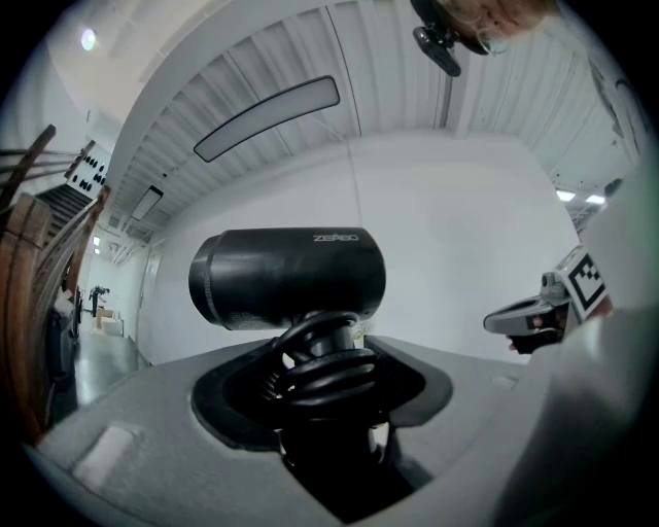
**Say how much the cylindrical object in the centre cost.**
Can't tell from the photo.

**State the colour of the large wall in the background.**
The large wall in the background is white.

**Which of the spot at pixel (351,119) and the hair dryer seen at (293,278) is at the greater distance from the camera?**
the spot at pixel (351,119)

**the depth at the spot at pixel (333,248)?**
approx. 108 millimeters

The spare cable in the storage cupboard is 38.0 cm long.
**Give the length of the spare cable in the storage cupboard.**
The spare cable in the storage cupboard is 38.0 cm long.

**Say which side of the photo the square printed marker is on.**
The square printed marker is on the right side of the photo.

